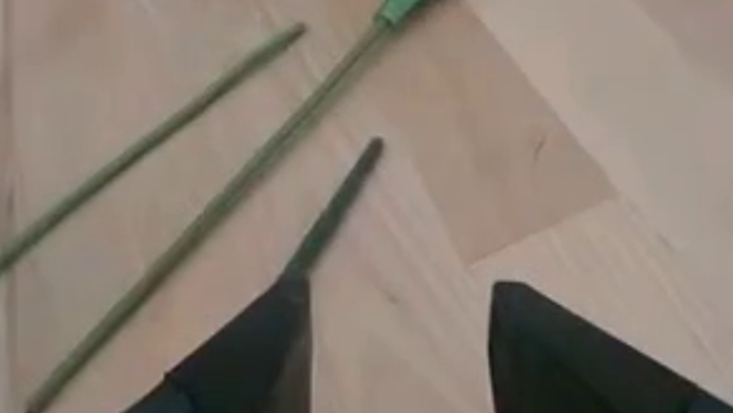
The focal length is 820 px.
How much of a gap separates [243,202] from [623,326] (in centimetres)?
12.5

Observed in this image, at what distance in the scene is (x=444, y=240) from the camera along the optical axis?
9.37 inches

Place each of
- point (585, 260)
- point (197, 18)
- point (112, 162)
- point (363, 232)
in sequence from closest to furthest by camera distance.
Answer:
point (585, 260) → point (363, 232) → point (112, 162) → point (197, 18)

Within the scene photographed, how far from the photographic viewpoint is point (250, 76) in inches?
12.18

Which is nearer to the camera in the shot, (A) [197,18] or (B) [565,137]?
(B) [565,137]

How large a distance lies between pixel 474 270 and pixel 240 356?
0.155 metres

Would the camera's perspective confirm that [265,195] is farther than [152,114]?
No

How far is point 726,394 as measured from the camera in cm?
19.0

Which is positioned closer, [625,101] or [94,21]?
[625,101]

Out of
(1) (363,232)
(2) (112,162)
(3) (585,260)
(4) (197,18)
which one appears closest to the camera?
(3) (585,260)

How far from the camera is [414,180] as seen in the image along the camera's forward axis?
0.255m

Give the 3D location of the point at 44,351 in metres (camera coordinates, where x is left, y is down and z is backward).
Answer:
(0.101, 0.045, -0.251)

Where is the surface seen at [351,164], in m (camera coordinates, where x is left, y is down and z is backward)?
(0.005, -0.014, -0.267)

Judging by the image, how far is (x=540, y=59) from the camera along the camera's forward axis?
0.901ft

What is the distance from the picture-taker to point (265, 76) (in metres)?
0.307

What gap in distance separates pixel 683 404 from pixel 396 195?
183 millimetres

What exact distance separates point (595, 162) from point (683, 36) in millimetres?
59

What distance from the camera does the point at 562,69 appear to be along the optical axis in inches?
10.58

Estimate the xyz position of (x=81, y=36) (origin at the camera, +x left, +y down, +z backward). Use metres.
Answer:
(0.130, -0.078, -0.362)

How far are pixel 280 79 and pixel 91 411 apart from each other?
137mm

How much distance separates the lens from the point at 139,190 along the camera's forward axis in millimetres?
286

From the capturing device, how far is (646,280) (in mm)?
213
